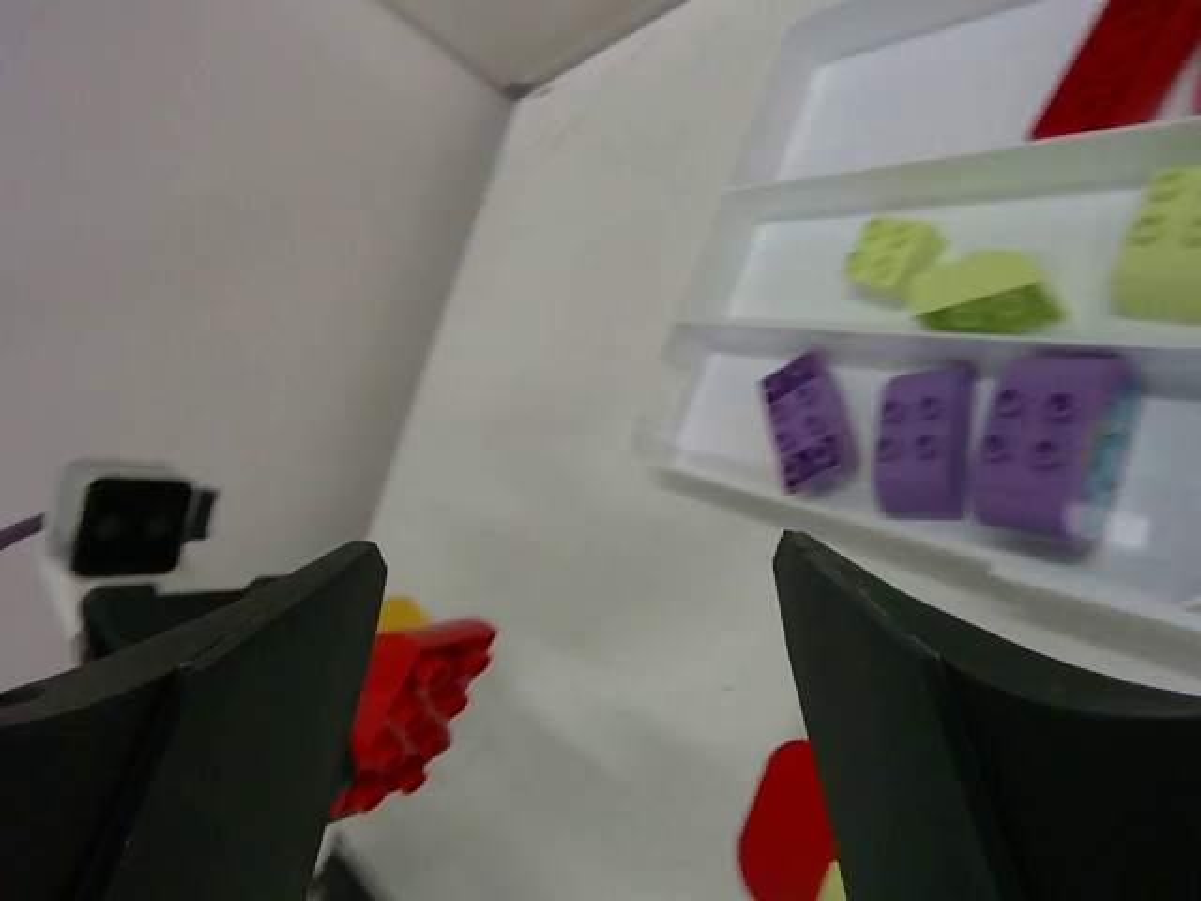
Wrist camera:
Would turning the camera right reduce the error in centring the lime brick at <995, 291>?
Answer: yes
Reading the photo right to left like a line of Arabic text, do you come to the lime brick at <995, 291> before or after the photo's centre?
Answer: before
